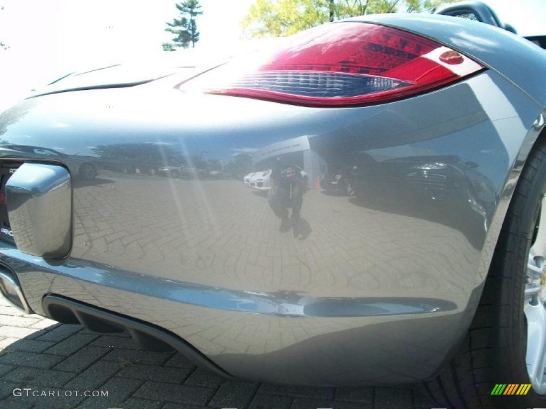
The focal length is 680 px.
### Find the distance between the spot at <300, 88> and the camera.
102.8 cm.

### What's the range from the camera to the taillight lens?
103.5 cm.

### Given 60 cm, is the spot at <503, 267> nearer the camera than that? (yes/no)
No.

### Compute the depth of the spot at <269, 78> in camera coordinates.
105.9 cm.

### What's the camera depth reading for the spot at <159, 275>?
105.5 cm.

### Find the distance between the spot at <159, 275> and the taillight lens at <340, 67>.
42.5 cm.

